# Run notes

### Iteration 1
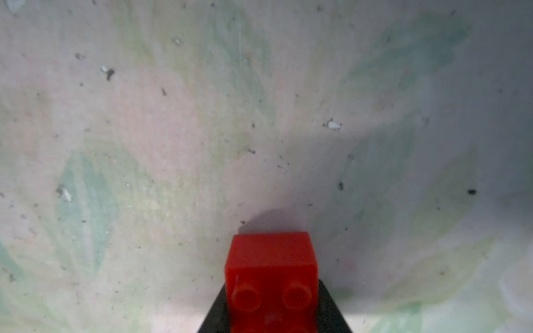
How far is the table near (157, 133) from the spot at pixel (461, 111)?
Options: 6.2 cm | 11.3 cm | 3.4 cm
11.3 cm

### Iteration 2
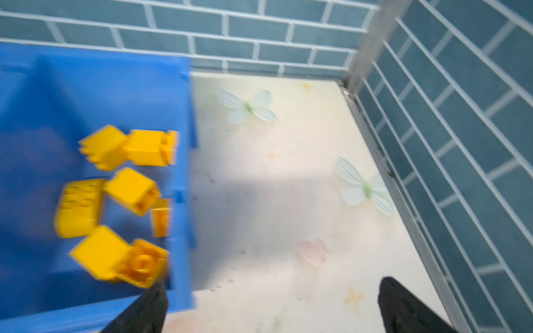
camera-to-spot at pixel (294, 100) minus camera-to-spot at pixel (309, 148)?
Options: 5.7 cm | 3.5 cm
5.7 cm
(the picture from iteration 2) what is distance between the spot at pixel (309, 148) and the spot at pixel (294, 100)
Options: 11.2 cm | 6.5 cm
11.2 cm
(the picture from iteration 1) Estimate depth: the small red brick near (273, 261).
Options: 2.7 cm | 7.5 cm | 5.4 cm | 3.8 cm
7.5 cm
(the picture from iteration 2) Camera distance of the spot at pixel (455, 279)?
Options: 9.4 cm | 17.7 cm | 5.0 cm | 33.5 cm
33.5 cm
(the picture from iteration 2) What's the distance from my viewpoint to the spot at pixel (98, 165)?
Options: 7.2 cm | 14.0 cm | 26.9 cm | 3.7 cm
26.9 cm
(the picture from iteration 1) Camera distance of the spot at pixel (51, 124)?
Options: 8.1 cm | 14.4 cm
8.1 cm
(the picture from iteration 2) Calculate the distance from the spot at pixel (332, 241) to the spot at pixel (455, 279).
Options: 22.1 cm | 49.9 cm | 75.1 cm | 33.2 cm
22.1 cm
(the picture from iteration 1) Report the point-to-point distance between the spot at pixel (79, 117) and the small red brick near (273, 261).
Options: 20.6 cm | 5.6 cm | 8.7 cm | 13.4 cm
8.7 cm
